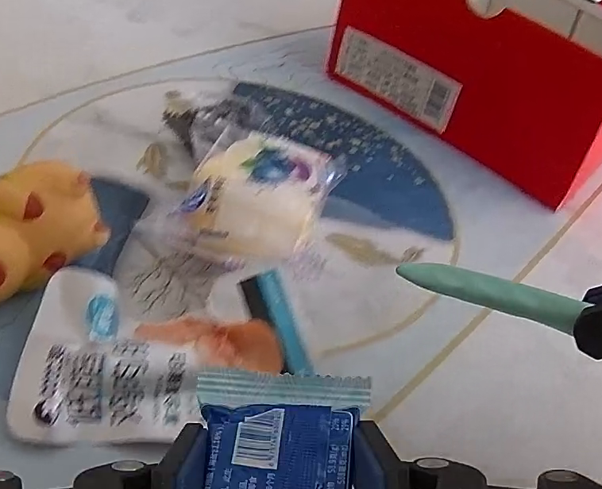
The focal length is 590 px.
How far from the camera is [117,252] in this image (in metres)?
0.269

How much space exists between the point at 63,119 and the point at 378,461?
0.308m

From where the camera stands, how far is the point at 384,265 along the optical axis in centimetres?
29.8

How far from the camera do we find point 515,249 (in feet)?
1.091

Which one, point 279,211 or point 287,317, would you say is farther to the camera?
point 279,211

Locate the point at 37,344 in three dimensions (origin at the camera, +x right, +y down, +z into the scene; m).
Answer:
(-0.096, 0.035, 0.200)

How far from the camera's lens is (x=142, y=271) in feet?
0.861

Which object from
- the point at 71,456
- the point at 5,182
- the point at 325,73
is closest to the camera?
the point at 71,456

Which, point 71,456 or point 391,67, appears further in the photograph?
point 391,67

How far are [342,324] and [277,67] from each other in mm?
265

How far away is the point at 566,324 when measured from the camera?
0.632 feet

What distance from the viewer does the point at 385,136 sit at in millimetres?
401

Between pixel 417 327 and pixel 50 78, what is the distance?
11.92 inches

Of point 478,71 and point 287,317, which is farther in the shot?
point 478,71

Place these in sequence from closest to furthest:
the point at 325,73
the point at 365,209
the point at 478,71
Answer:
the point at 365,209 → the point at 478,71 → the point at 325,73

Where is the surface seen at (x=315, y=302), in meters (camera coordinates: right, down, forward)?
(0.007, 0.026, 0.269)

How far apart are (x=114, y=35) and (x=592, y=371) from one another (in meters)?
0.424

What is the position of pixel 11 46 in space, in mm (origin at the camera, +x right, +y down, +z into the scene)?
(-228, -163, 417)

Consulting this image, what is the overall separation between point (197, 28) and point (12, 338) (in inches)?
13.93

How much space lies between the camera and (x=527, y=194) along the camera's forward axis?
38.1cm

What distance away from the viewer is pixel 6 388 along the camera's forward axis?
0.665 feet

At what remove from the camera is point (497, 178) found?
1.283ft

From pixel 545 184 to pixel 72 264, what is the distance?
29.2 centimetres
